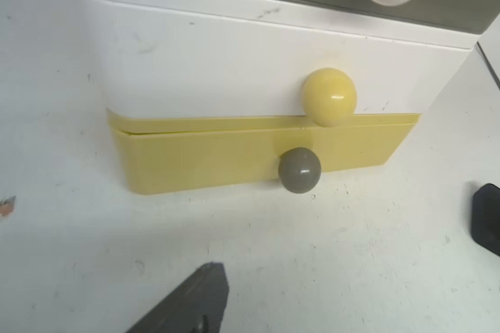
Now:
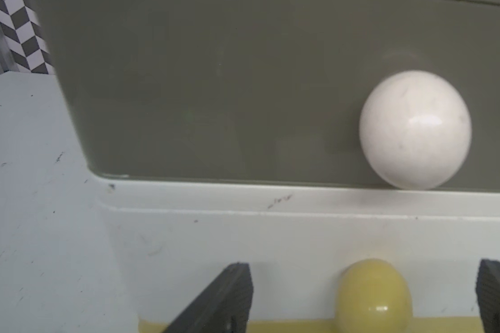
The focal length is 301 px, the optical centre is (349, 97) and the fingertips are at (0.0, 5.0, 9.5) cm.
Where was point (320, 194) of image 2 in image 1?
[302, 10]
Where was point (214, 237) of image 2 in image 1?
[207, 41]
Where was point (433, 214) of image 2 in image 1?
[377, 36]
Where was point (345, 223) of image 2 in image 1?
[315, 37]
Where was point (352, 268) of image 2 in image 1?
[314, 73]
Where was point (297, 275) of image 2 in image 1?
[268, 80]
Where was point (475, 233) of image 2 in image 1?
[400, 53]
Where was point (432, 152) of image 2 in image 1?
out of view
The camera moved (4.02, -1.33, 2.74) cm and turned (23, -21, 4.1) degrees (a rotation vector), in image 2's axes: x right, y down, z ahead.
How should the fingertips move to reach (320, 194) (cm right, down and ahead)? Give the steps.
Same point in image 1: (302, 10)
Lens distortion: small
With the camera's turn undone = (302, 10) rotated by (-23, 21, -4.1) degrees = (413, 134)
Parallax in x = 413 − 320 = 93 px
Pixels from centre = 413 − 349 = 64 px
Depth = (focal length × move right − pixels from centre × move ahead) ÷ parallax = (301 × 4.02 − 64 × 2.74) ÷ 93 = (1210.02 − 175.36) ÷ 93 = 1034.66 ÷ 93 = 11.1 cm
Right of the camera ≈ -1.1 cm
Down from the camera ≈ 3.4 cm
From the fingertips = (right, down, depth) − fingertips = (-1.1, 3.4, 11.1) − (0.0, 5.0, 9.5) = (-1.1, -1.6, 1.6) cm
Between the fingers? no
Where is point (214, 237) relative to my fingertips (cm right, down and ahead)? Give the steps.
Same point in image 1: (207, 41)
Lens distortion: small
With the camera's turn undone = (207, 41) rotated by (-23, 21, -4.1) degrees = (328, 170)
Parallax in x = 328 − 214 = 114 px
Pixels from centre = 328 − 349 = -21 px
Depth = (focal length × move right − pixels from centre × move ahead) ÷ parallax = (301 × 4.02 − (-21) × 2.74) ÷ 114 = (1210.02 − (-57.54)) ÷ 114 = 1267.56 ÷ 114 = 11.1 cm
Right of the camera ≈ -5.1 cm
Down from the camera ≈ 4.9 cm
From the fingertips = (right, down, depth) − fingertips = (-5.1, 4.9, 11.1) − (0.0, 5.0, 9.5) = (-5.1, -0.1, 1.6) cm
Between the fingers? no
